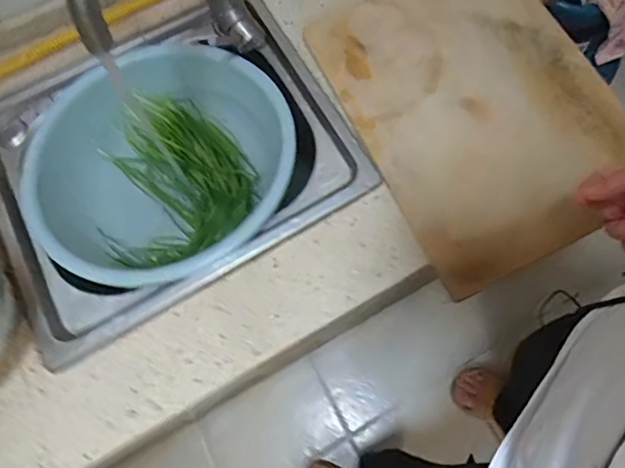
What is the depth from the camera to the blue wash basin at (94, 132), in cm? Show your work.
Edges: (21, 164), (295, 164)
Real size across the line of sight ≈ 36.4 cm
Size in pixels = 295 - 21 = 274 px
Focal length ≈ 540 px
Distance = focal length * real size / size in pixels = 540 * 36.4 / 274 = 71.7 cm
